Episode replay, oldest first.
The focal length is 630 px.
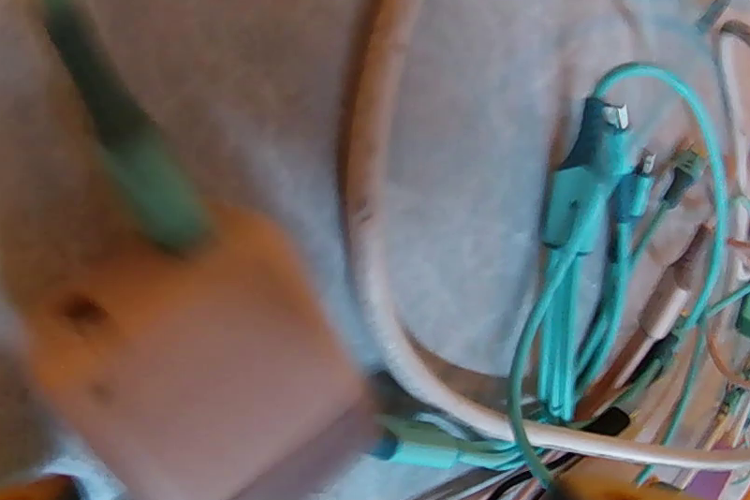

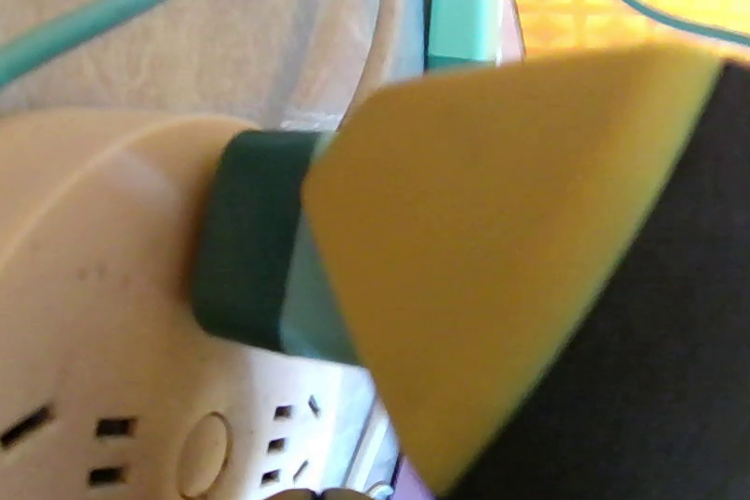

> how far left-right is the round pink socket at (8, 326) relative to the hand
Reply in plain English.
2.2 cm left, roughly.
